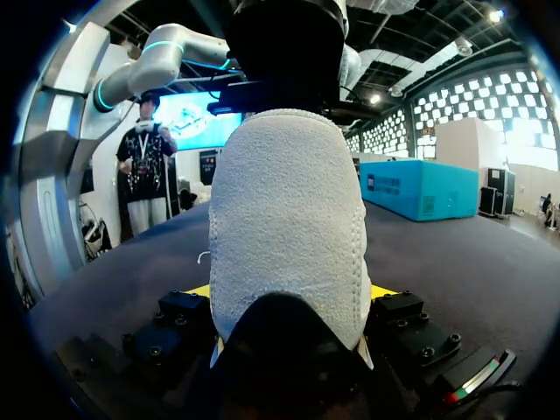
Not the pixel distance, the real one: how far is the spot at pixel (427,231) from the spot at pixel (152,248) in centimeters? Leave out the unit.
50.7
distance the spot at pixel (192,147) and the spot at pixel (181,129)
(Unit: centimeters) Leave out the unit.
24.5
How far does the spot at pixel (178,122) lie from the point of view of this shot in centimeters? Leave out the unit.
145.6
Range to the spot at pixel (346,112) in centimeters? Leave out the unit.
11.7
